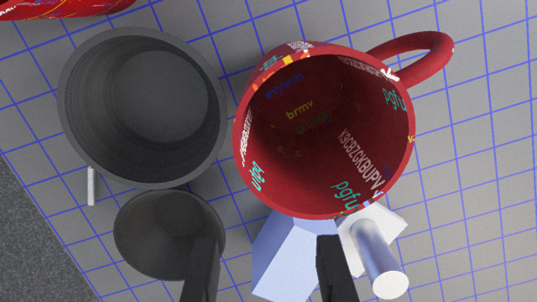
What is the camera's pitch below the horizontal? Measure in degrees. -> 68
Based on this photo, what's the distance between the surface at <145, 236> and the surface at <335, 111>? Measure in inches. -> 6.9
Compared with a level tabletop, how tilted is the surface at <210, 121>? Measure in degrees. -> 69
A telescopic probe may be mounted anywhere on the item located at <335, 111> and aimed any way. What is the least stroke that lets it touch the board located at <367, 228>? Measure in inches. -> 2.6
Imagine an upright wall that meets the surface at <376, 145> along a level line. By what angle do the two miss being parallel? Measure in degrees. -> 2
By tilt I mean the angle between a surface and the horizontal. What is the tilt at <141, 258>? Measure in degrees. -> 63
